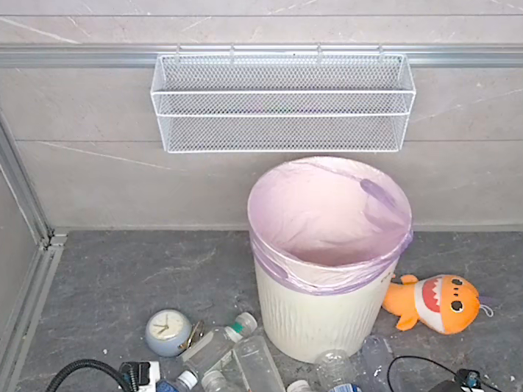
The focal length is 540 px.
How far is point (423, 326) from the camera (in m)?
1.037
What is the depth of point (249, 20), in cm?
89.5
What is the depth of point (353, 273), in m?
0.780
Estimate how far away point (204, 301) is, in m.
1.106
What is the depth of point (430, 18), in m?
0.896
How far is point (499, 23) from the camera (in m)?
0.901
